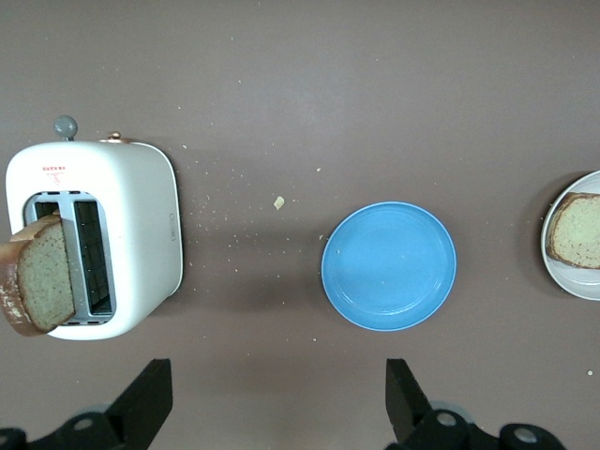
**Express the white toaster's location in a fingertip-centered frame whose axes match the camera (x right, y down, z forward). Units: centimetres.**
-23.0, -4.9, 24.9

